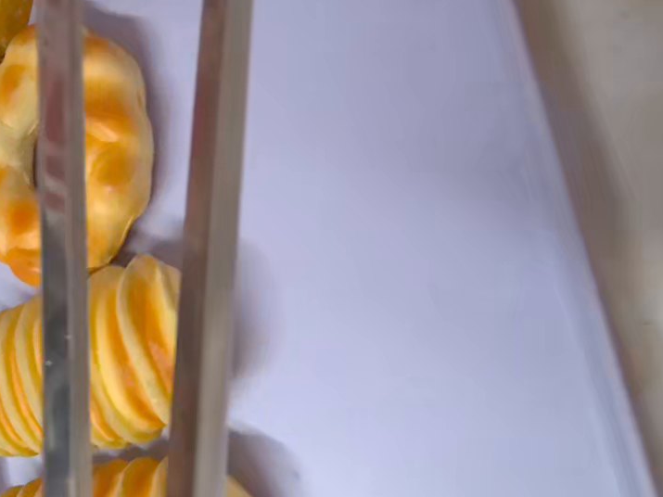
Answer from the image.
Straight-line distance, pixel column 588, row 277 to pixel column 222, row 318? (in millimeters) About 151 mm
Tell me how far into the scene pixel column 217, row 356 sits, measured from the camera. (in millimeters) About 68 mm
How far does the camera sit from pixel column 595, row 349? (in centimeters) About 20.2 cm
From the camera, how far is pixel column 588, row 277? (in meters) About 0.200 m
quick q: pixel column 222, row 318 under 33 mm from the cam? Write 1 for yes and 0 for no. 0
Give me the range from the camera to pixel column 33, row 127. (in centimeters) About 26.9 cm
